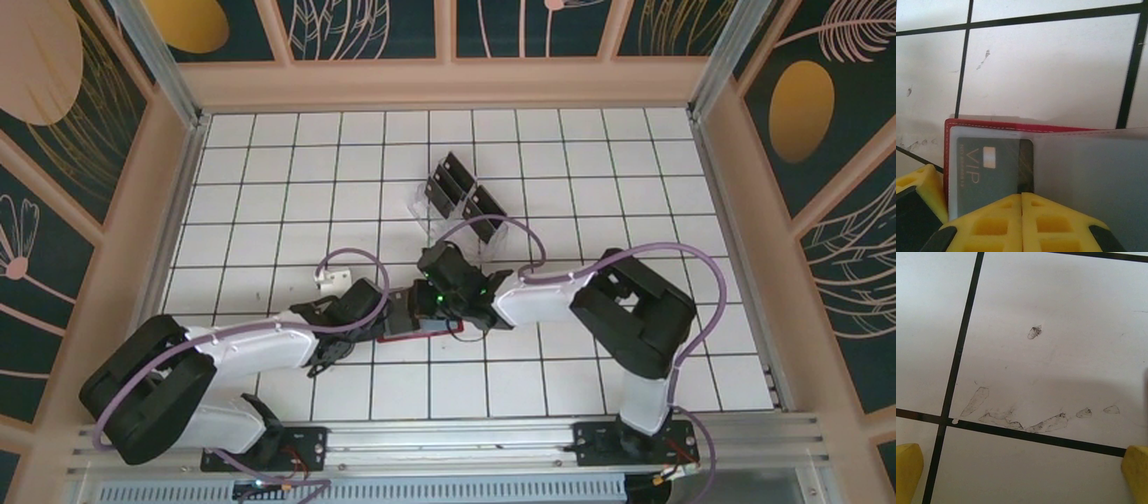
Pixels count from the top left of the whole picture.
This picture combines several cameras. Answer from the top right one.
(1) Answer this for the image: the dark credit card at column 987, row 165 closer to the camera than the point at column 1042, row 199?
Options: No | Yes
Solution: No
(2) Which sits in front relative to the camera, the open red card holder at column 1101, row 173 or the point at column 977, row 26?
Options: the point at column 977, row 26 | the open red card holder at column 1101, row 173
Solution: the open red card holder at column 1101, row 173
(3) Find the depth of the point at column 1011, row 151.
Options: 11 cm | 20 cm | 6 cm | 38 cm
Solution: 11 cm
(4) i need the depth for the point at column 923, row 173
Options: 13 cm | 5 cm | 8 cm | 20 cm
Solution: 13 cm
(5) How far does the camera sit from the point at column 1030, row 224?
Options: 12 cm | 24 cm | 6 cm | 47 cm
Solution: 6 cm
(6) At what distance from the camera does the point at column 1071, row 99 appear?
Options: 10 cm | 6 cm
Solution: 10 cm
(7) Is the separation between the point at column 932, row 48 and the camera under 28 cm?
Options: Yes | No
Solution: Yes
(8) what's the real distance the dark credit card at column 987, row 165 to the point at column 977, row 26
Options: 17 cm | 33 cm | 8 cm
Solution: 8 cm
